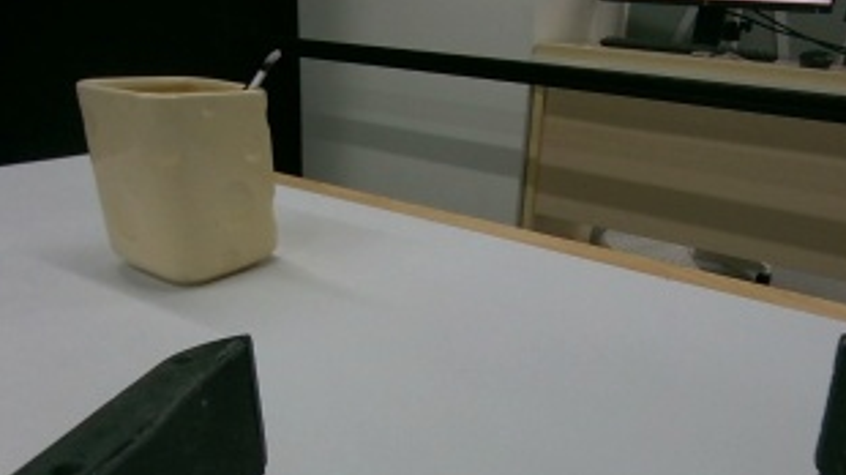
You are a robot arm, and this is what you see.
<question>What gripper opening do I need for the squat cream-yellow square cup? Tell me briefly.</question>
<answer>0.098 m or so.</answer>
